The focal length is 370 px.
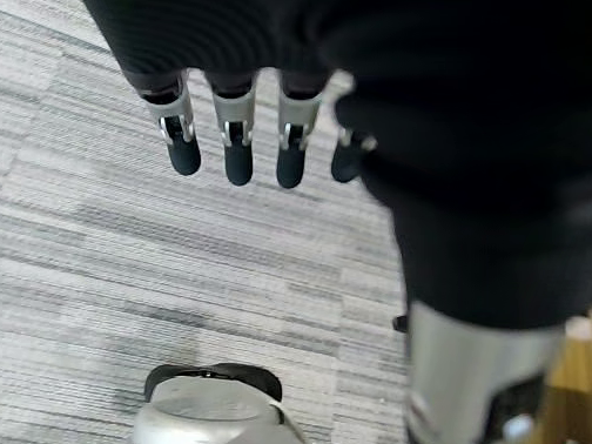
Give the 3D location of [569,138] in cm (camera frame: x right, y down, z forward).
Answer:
(3.3, -1.0, 4.5)

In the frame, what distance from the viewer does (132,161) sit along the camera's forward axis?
577 mm

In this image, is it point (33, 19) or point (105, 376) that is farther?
point (33, 19)

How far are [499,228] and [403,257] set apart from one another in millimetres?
19

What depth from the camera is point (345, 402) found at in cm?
55.4

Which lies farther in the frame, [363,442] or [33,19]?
[33,19]

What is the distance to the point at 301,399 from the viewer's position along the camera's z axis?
53.4 centimetres

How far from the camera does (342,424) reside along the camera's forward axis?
54.0cm

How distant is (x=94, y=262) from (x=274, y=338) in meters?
0.279

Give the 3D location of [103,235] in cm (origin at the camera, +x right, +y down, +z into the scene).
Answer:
(-27.5, 2.0, 52.6)

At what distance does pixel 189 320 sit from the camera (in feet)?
1.716

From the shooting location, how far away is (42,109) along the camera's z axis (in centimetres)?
56.2

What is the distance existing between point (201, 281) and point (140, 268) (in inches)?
3.46

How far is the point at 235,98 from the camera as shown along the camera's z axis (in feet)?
0.484

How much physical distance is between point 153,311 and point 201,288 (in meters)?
0.073

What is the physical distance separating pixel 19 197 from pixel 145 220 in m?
0.165

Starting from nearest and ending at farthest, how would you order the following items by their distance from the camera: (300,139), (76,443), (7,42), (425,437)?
(425,437) < (300,139) < (76,443) < (7,42)

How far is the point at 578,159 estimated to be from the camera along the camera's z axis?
1.88 inches

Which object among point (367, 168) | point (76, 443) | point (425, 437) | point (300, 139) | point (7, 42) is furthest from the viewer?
point (7, 42)

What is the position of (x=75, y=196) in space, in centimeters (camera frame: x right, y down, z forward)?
(-31.9, -3.6, 53.3)

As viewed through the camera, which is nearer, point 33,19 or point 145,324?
point 145,324

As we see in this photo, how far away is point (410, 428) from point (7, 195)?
599 millimetres

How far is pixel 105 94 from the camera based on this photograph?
60.2 cm
